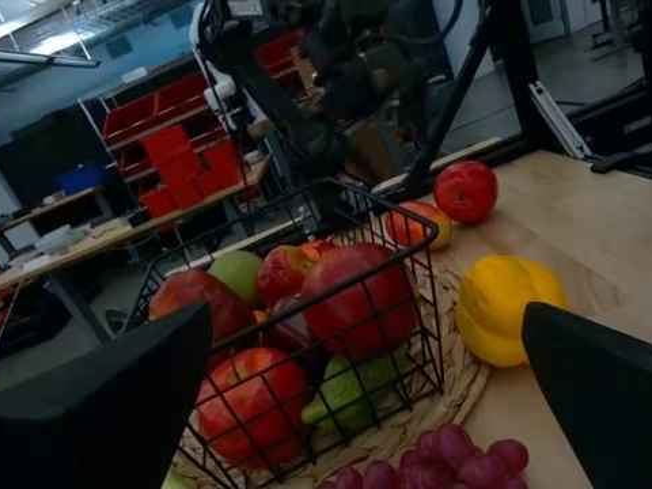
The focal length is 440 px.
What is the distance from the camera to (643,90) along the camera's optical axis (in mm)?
729

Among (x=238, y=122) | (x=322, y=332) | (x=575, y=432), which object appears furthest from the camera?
(x=238, y=122)

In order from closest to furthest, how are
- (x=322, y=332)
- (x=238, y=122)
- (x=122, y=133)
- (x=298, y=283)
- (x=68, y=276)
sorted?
(x=322, y=332)
(x=298, y=283)
(x=238, y=122)
(x=68, y=276)
(x=122, y=133)

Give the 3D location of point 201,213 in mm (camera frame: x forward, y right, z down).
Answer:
(2635, -738, -181)

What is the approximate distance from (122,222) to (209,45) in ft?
6.77

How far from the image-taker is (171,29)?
180.96 inches

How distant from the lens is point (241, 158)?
7.444 ft

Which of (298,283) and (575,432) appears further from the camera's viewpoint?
(298,283)

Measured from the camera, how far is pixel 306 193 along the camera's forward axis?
73.9cm

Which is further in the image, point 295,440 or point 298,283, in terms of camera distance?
point 298,283

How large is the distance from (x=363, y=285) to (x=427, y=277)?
0.727 ft

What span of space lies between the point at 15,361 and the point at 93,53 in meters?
3.10

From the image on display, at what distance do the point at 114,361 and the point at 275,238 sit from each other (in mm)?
763

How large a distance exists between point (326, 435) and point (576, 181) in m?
0.47

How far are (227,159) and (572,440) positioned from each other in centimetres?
227.5

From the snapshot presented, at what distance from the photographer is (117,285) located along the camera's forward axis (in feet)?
13.34

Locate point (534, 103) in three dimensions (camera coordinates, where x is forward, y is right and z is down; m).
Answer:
(0.704, 0.339, -0.228)

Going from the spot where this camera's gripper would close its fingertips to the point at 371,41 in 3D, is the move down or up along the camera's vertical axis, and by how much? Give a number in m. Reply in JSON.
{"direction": "up", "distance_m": 0.266}

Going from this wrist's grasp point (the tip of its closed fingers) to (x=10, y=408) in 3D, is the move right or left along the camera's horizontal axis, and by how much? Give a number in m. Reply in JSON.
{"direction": "left", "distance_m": 0.054}

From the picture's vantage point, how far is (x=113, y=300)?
12.679 feet

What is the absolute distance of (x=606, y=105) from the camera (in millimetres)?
741

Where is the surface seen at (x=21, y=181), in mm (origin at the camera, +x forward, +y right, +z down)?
(4529, -3107, -642)

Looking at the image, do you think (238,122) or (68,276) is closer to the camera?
(238,122)

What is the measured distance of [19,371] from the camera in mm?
3329

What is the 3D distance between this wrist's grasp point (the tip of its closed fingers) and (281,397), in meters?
0.20

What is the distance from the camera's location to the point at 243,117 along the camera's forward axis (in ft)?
7.72

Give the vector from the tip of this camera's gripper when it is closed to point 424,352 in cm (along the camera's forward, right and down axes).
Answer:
(23.6, 6.5, 6.5)
